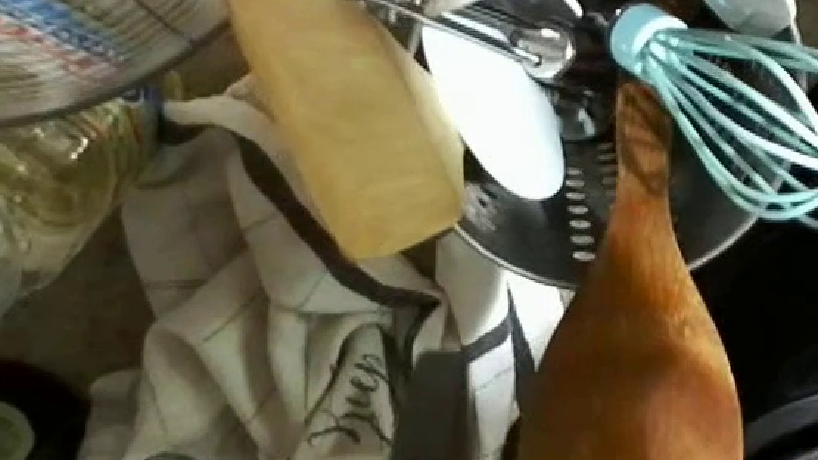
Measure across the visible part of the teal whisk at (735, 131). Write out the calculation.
True span ~ 4.6 cm
Edges: (720, 189), (760, 37)
Span in the image = sqrt((760 - 720)**2 + (189 - 37)**2) = 157 px
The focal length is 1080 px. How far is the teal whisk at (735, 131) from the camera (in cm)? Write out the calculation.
Depth = focal length * true span / span in the image = 1080 * 4.6 / 157 = 31.6 cm
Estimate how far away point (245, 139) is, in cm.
45.7
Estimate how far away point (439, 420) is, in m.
0.134
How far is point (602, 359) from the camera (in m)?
0.305
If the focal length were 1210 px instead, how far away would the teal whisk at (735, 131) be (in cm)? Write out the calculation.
Depth = focal length * true span / span in the image = 1210 * 4.6 / 157 = 35.5 cm
